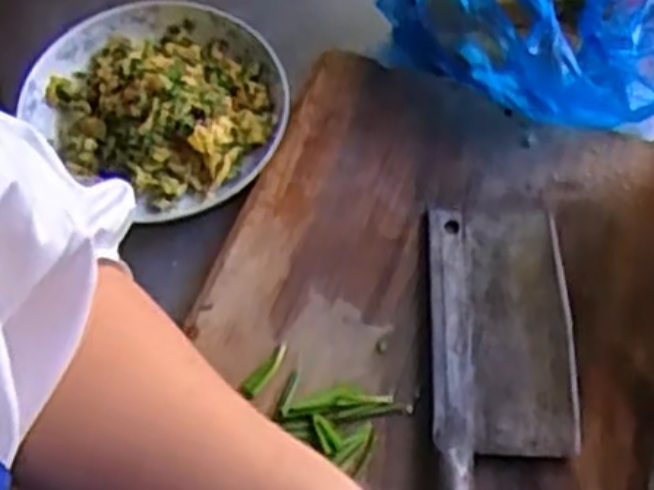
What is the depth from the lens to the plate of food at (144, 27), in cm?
73.7
